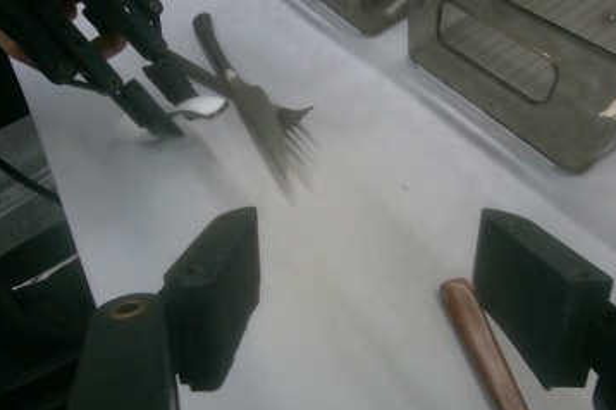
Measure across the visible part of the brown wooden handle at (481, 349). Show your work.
True size ≈ 1.4 cm
Endpoints: (469, 356), (496, 343)
Size in pixels = √((496 − 469)² + (356 − 343)²) = 30 px
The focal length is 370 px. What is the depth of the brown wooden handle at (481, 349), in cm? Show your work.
Distance from the camera = focal length × true size ÷ size in pixels = 370 × 1.4 ÷ 30 = 17.3 cm
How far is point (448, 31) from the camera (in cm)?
27.1
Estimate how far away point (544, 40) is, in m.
0.176
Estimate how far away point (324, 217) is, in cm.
22.6
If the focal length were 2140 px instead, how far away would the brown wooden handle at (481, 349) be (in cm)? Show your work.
Distance from the camera = focal length × true size ÷ size in pixels = 2140 × 1.4 ÷ 30 = 99.9 cm
